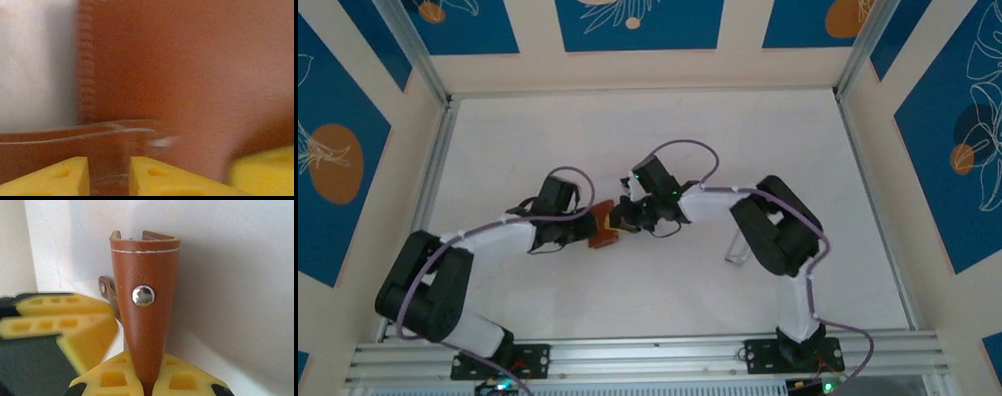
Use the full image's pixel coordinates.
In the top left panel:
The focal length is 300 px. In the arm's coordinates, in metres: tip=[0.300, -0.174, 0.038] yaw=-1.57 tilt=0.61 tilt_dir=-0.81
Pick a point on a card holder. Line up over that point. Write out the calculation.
Card holder: pixel (203, 68)
Going straight down, the gripper lands at: (109, 171)
Gap right in the picture ~ 0.025 m
Gap up in the picture ~ 0.032 m
Picture right, in the arm's axes = (cos(yaw), sin(yaw)) = (cos(-1.57), sin(-1.57)) = (0.001, -1.000)
Picture up, in the arm's axes = (-sin(yaw), cos(yaw)) = (1.000, 0.001)
Move = gap right * picture right + gap up * picture up = 0.025 * (0.001, -1.000) + 0.032 * (1.000, 0.001) = (0.032, -0.025) m
Target = tip + move = (0.300, -0.174) + (0.032, -0.025) = (0.332, -0.199) m
Distance to move = sqrt(0.032**2 + (-0.025)**2) = 0.041 m
Lined up before moving (within 0.02 m)? 0.041 >= 0.02, so no
